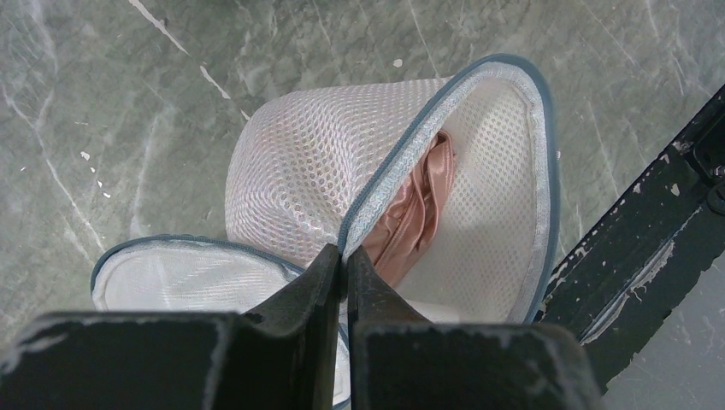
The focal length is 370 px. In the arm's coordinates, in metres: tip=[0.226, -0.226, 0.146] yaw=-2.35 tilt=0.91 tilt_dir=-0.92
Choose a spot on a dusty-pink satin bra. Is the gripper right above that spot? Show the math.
Dusty-pink satin bra: at (419, 206)
Where the gripper would land: (321, 231)
Offset right in the image ≈ 0.064 m
Offset up in the image ≈ 0.019 m
Image right, in the arm's axes = (cos(yaw), sin(yaw)) = (cos(-2.35), sin(-2.35)) = (-0.703, -0.711)
Image up, in the arm's axes = (-sin(yaw), cos(yaw)) = (0.711, -0.703)
Move = offset right * image right + offset up * image up = 0.064 * (-0.703, -0.711) + 0.019 * (0.711, -0.703) = (-0.031, -0.059) m
New position = tip + move = (0.226, -0.226) + (-0.031, -0.059) = (0.195, -0.285) m
Distance to move = sqrt((-0.031)^2 + (-0.059)^2) = 0.067 m
Lined up (within 0.02 m)? 0.067 >= 0.02, so no
